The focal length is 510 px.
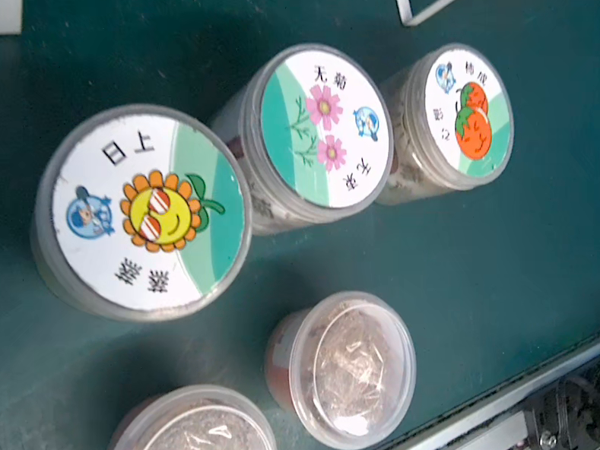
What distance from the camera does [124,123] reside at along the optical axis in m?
0.208

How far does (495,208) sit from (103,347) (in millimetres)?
321

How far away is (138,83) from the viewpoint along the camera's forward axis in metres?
0.295

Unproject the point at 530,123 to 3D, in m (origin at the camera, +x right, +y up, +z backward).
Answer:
(0.221, 0.090, -0.466)

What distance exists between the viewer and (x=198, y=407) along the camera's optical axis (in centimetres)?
24.1

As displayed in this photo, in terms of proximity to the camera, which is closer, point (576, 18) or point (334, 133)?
point (334, 133)

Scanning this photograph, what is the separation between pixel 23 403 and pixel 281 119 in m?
0.176

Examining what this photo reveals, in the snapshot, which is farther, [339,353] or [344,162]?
[339,353]

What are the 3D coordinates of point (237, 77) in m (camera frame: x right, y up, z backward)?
(-0.038, 0.087, -0.325)

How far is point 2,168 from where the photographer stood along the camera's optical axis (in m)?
0.261

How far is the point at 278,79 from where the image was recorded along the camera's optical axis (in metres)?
0.243

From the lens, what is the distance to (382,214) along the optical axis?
373 millimetres

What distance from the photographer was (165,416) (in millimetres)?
233

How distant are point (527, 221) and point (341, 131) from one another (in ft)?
0.896

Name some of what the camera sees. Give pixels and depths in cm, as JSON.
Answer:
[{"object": "pink-flower jar", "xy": [322, 134], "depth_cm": 25.2}, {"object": "sunflower jar", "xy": [143, 214], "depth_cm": 20.9}, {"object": "orange-fruit jar", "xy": [462, 123], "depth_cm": 30.3}]

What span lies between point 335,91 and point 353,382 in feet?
0.484

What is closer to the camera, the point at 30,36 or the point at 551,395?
the point at 30,36

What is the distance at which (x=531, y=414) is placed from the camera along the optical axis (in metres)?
0.424
